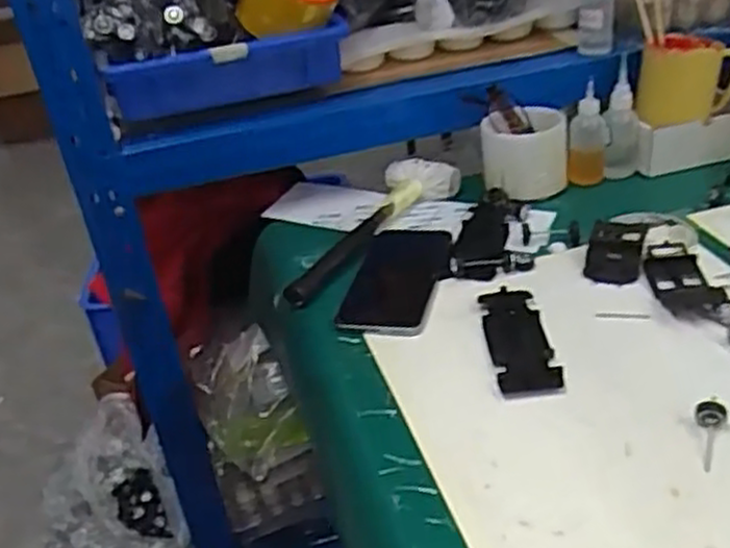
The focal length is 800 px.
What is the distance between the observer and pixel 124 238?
2.712 ft

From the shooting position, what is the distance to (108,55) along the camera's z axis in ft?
2.63

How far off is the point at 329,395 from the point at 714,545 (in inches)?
11.53

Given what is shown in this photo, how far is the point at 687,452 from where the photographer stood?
1.648 feet

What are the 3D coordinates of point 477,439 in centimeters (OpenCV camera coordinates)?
(7.6, 11.2, 53.9)

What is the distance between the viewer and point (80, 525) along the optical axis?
1.21 meters

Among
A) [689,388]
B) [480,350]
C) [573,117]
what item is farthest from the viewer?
[573,117]

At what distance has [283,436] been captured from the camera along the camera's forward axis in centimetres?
99.0

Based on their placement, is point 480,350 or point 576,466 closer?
point 576,466

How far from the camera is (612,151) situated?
0.84 meters

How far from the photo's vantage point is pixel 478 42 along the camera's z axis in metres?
0.92

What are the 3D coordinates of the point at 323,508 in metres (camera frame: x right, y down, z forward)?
(-0.057, 0.325, 1.116)

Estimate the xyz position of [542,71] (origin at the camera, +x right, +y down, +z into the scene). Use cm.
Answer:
(20.0, -22.9, 89.4)

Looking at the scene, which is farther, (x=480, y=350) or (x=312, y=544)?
(x=312, y=544)

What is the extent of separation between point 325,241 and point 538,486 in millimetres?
392

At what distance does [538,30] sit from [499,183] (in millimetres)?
239

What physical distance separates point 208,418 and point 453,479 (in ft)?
1.65

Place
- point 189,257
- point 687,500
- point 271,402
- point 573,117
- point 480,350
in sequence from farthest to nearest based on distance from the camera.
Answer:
1. point 189,257
2. point 271,402
3. point 573,117
4. point 480,350
5. point 687,500

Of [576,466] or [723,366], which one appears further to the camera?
[723,366]

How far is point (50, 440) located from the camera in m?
1.85

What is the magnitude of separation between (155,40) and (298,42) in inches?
5.74

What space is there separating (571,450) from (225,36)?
530 mm

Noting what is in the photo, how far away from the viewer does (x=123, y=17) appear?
80.0 centimetres
